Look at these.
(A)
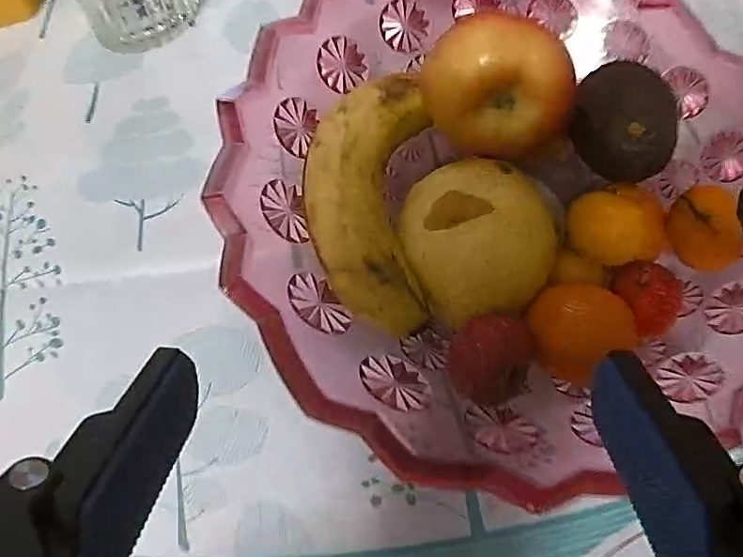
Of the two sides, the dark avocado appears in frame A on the right.
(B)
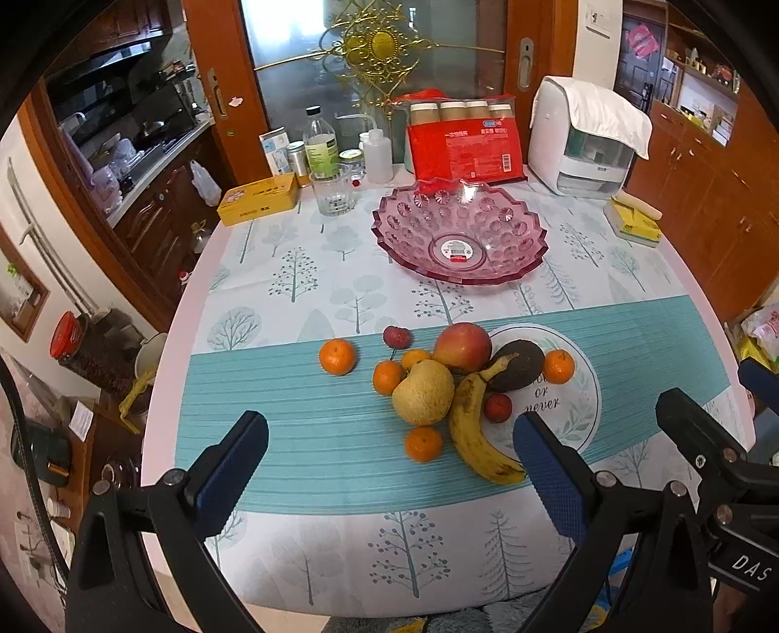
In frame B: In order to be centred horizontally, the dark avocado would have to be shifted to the left.
